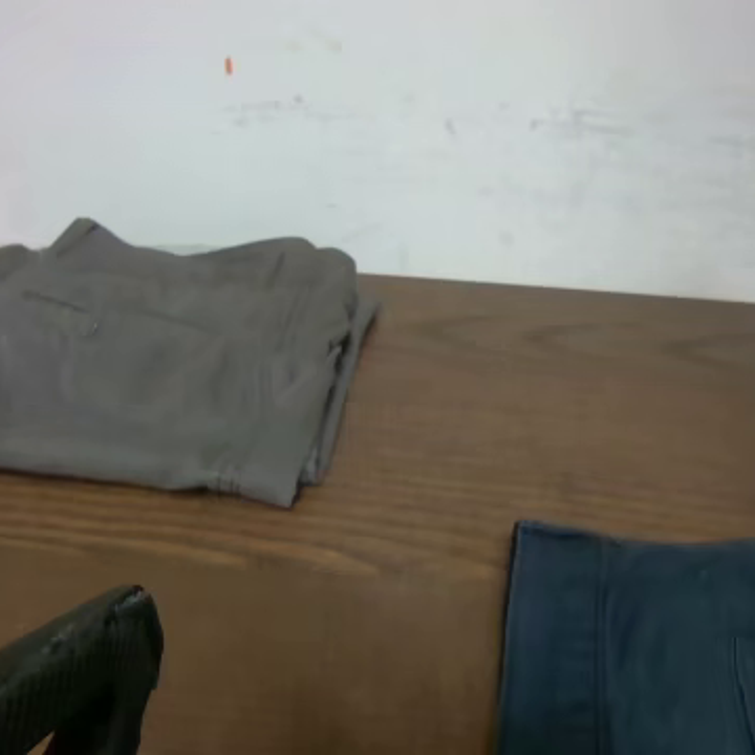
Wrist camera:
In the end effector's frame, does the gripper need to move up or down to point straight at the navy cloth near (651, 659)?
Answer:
It's down in the gripper's frame.
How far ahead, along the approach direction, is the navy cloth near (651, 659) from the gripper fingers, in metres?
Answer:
0.13 m or so.
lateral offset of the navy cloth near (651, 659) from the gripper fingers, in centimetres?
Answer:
7 cm right.
